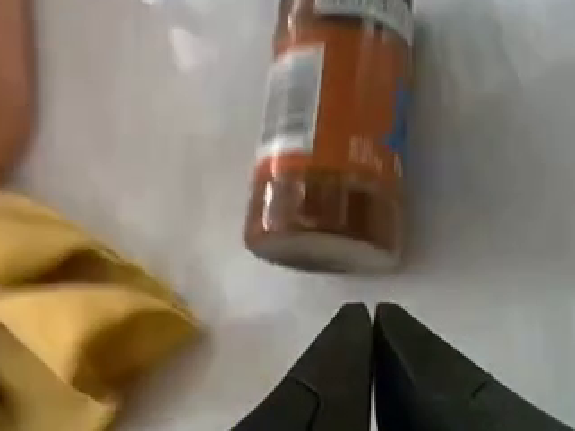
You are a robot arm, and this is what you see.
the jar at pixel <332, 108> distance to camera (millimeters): 159
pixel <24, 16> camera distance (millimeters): 359
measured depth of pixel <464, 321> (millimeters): 162
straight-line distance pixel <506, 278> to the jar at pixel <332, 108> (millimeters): 68
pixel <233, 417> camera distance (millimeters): 191
